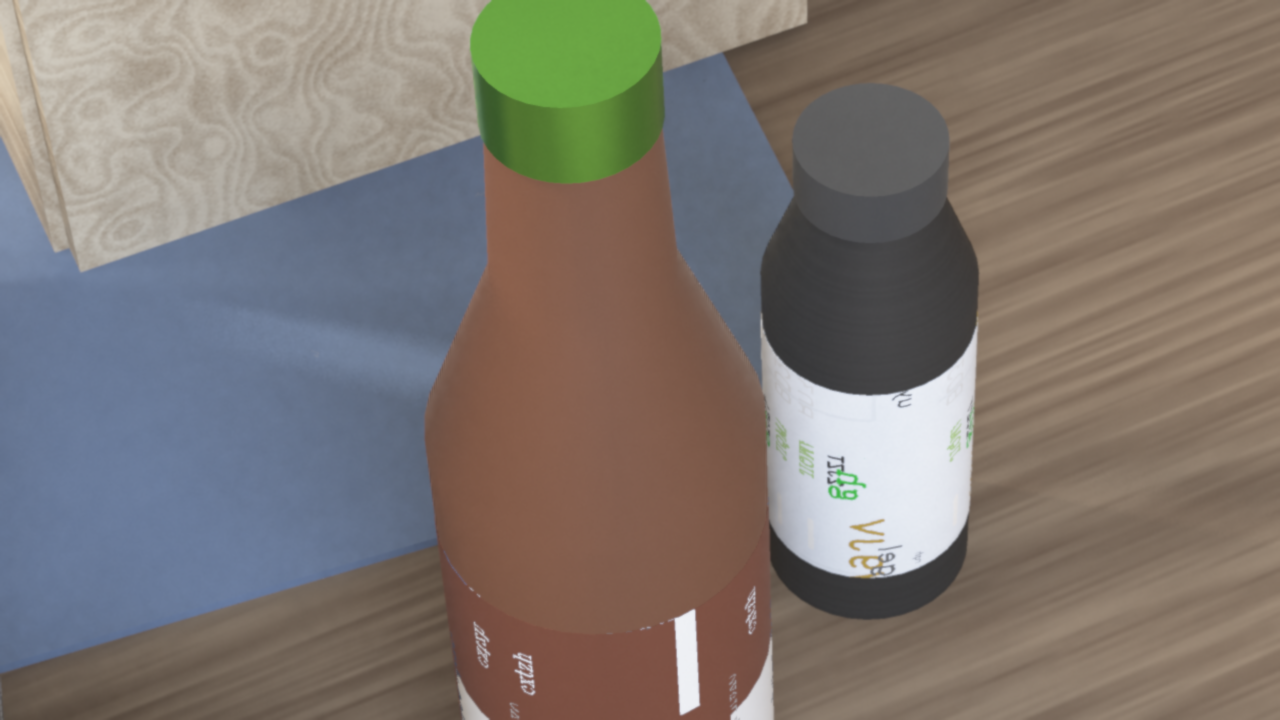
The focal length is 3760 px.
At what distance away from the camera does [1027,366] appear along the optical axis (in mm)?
842

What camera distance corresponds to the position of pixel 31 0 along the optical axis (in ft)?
2.637

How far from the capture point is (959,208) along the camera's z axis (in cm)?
87.4

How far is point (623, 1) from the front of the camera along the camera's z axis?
23.30 inches

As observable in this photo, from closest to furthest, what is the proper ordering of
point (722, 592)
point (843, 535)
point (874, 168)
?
point (722, 592) → point (874, 168) → point (843, 535)

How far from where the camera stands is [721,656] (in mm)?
675

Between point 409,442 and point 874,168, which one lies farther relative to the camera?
point 409,442

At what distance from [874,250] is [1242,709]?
0.136m

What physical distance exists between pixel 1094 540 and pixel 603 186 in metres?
0.249

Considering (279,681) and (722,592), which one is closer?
(722,592)

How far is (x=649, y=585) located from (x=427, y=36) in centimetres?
24.7

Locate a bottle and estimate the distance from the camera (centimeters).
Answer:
[869, 359], 73.3 centimeters

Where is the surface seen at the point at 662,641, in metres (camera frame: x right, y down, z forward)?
(0.004, 0.049, 0.661)

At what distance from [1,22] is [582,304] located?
0.822 ft

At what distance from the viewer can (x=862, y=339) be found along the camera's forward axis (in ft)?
2.396

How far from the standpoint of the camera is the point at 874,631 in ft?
2.611

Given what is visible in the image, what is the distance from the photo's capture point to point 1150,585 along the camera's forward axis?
0.801 m

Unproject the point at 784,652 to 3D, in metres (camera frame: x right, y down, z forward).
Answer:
(0.031, 0.062, 0.793)
